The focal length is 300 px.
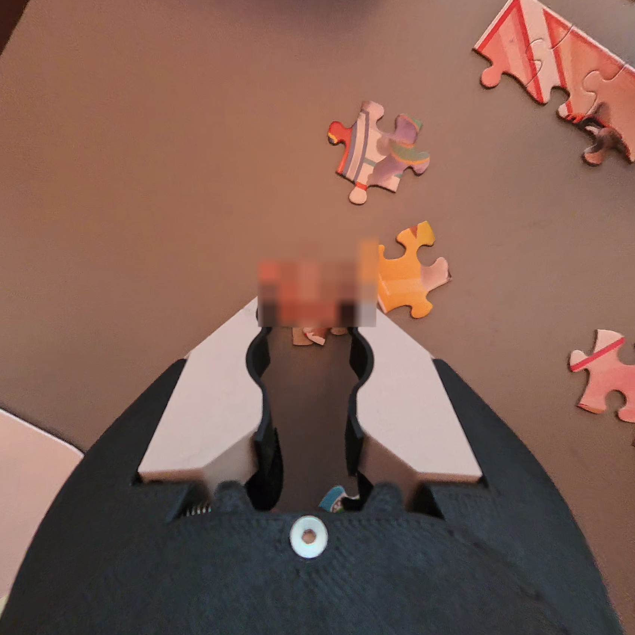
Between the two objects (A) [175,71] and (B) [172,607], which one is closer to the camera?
(B) [172,607]

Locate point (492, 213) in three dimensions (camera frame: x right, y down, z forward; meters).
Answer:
(0.089, -0.052, 0.157)

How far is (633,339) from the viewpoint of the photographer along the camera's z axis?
0.15 meters

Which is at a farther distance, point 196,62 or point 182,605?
point 196,62

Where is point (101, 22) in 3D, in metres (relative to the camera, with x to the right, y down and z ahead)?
(-0.113, -0.153, 0.161)

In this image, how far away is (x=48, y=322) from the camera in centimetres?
15.3

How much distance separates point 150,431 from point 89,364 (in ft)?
0.38

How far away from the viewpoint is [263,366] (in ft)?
0.35

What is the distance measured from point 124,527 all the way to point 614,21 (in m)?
0.28

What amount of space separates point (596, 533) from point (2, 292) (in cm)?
32.5

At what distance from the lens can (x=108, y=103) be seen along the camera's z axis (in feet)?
0.52

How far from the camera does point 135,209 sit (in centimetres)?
15.6

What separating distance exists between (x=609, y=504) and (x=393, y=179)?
194 millimetres

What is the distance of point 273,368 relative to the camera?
0.502ft

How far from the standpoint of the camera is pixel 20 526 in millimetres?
144

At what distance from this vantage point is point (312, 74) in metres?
0.16

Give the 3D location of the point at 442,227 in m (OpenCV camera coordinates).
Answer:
(0.063, -0.045, 0.157)

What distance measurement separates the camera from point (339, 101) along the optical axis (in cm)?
16.0

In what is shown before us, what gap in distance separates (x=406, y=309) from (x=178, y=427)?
0.12m

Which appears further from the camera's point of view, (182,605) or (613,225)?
(613,225)

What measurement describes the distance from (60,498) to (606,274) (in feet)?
0.74
